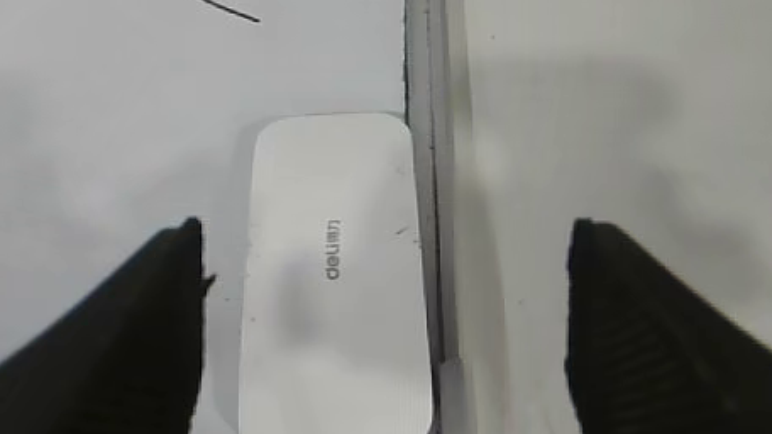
Operator: Estimate the left/right move needed to align the gripper with the white eraser seen at (334, 292).
Robot: Relative to the jaws, the side-to-side position of the white eraser seen at (334, 292) is 0.6 in left.
Operator: How much farther forward along the approach axis is the white eraser seen at (334, 292) than the fingertips?
Robot: The along-axis distance from the fingertips to the white eraser seen at (334, 292) works out to 5.1 in.
Operator: What vertical correction in the tool frame aligns the tool tip with the white eraser seen at (334, 292)?
Robot: In the tool frame, the up-or-down offset from the tool line to the white eraser seen at (334, 292) is 3.9 in down.
